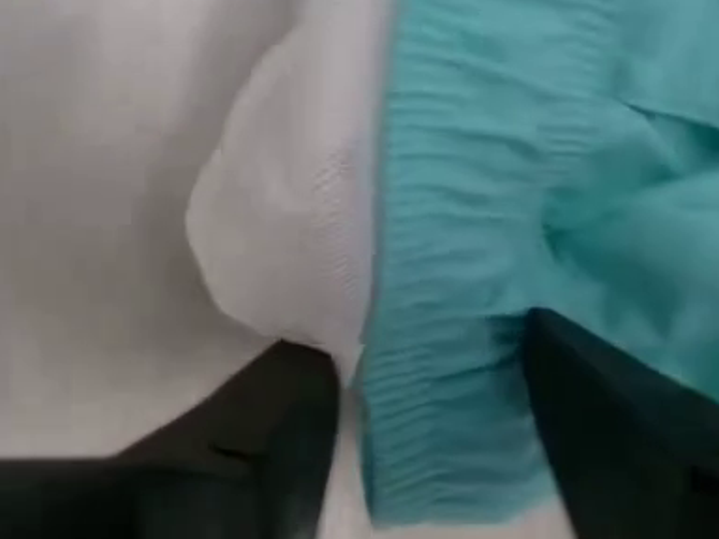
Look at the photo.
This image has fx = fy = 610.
Operator: what correction lines the end effector up with the waistband @ 439,326? horizontal and vertical
(in cm) Number only. Count right and down as positive.
Robot: 0.0, -0.7
Operator: If I'm looking through this camera, how far away is the waistband @ 439,326, in cm? Number only.
Robot: 10.0
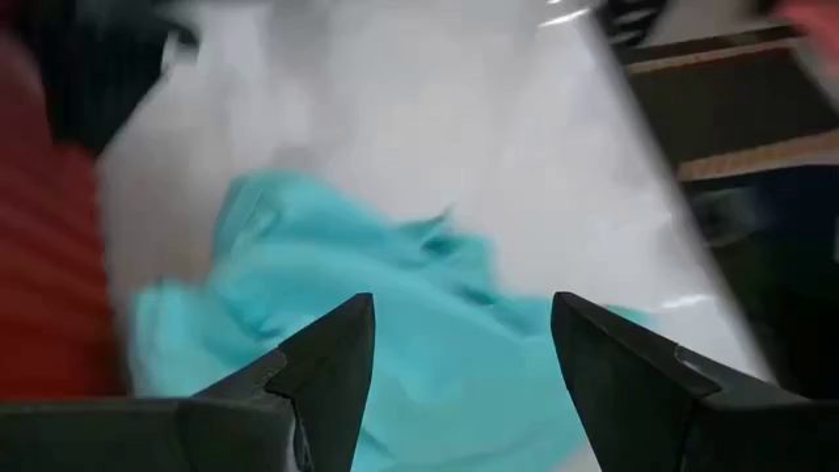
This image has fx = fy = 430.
Operator: If I'm looking through this camera, how far away is the teal cloth @ 393,302, in cm? Number only.
Robot: 26.1
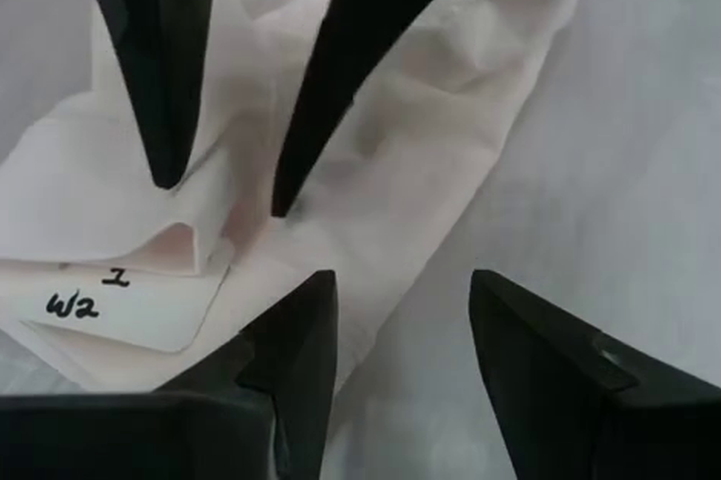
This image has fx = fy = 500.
Operator: If I'm looking through this camera, how far away is the folded cloth @ 398,143, in cm? Number only.
Robot: 15.2
